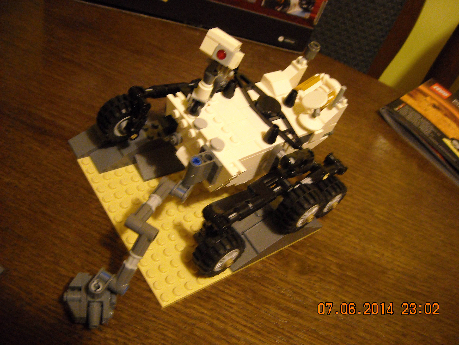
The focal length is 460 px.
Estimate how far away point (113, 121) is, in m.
0.284
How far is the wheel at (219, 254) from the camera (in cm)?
26.2
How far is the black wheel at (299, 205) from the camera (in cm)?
27.7
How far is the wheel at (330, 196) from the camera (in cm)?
32.2
